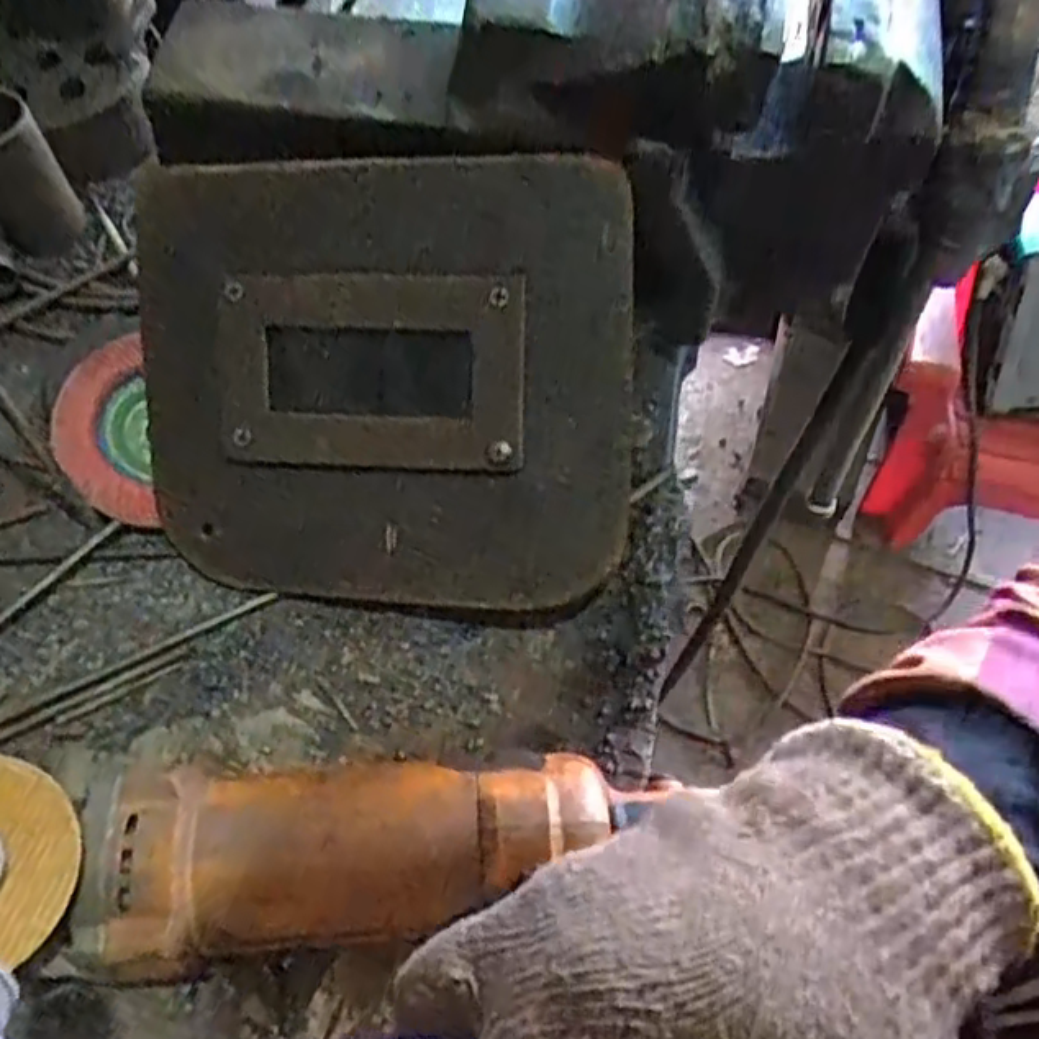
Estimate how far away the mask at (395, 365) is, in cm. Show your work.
Edges: (144, 380), (630, 380)
Real span ≈ 20.9 cm
Apparent span = 630 − 144 = 486 px
Focal length ≈ 940 px
Depth = focal length × real span ÷ apparent span = 940 × 20.9 ÷ 486 = 40.4 cm
